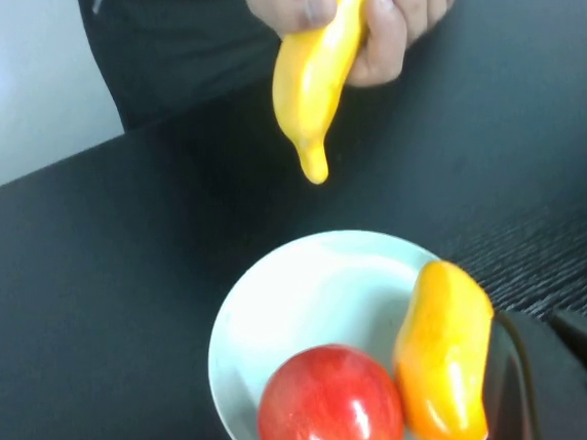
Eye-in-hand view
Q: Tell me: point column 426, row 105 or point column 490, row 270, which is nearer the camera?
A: point column 490, row 270
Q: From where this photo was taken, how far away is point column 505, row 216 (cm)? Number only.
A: 45.5
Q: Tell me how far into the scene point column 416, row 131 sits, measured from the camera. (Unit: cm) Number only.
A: 51.9
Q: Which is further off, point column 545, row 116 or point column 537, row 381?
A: point column 545, row 116
